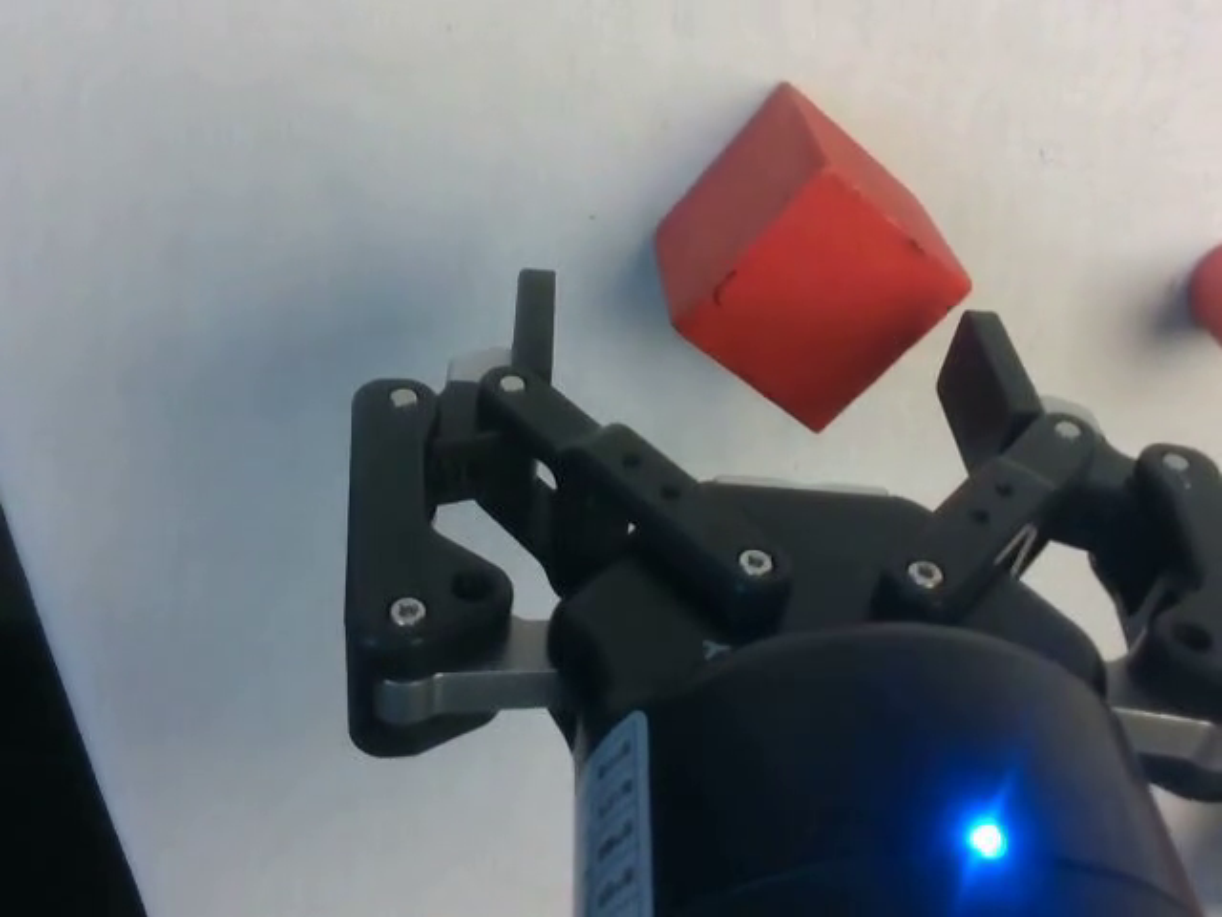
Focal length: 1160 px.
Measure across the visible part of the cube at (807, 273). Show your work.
Physical span: about 6.7 cm
Opposite edges: (700, 177), (899, 356)
Span in the image = sqrt((899 - 700)^2 + (356 - 177)^2) = 268 px
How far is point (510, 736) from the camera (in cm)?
41.1
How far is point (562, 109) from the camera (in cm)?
28.0
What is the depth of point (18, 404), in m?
0.321
